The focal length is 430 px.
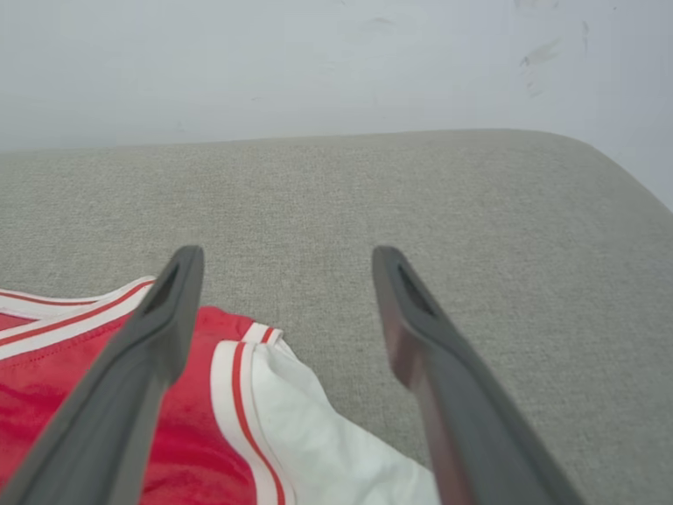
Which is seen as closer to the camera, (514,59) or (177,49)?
(177,49)

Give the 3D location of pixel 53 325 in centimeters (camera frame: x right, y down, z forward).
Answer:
(-14.5, 3.8, 20.4)

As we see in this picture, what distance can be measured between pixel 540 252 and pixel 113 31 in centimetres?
51.6

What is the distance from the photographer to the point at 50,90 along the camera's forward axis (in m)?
0.51

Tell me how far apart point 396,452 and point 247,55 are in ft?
1.59

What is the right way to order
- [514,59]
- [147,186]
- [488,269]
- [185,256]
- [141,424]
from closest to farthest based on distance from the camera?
[141,424] → [185,256] → [488,269] → [147,186] → [514,59]

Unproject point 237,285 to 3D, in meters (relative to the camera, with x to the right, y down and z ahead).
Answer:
(-0.063, 0.021, 0.267)

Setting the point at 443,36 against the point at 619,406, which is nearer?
the point at 619,406

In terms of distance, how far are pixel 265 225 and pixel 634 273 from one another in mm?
249

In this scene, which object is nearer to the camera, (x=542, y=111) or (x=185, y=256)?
(x=185, y=256)

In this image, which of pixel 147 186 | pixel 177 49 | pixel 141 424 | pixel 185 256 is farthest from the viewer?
pixel 177 49

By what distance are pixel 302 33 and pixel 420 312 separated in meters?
0.51

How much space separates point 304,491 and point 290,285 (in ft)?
0.40

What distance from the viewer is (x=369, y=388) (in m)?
0.23

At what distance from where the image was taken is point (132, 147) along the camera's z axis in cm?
42.7

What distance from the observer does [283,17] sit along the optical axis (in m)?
0.49

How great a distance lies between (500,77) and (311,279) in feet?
1.47

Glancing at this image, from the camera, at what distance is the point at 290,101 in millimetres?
561

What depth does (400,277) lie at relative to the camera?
0.322ft

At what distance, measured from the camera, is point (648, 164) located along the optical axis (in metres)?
0.69

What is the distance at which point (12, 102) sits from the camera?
20.15 inches

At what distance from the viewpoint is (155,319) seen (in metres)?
0.08

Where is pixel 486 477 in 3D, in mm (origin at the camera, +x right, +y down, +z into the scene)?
(21, 32, 65)
